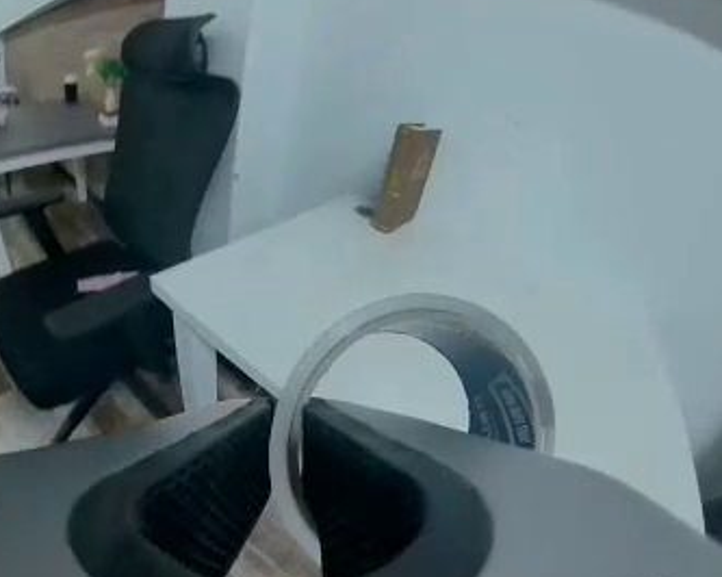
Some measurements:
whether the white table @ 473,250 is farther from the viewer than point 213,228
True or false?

False

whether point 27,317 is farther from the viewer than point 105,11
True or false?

False

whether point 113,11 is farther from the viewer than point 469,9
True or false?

True

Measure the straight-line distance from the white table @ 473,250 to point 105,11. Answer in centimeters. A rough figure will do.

206

